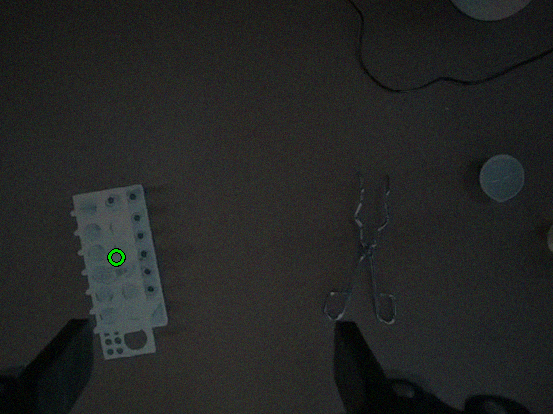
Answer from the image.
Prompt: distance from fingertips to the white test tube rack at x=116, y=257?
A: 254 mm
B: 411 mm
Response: B

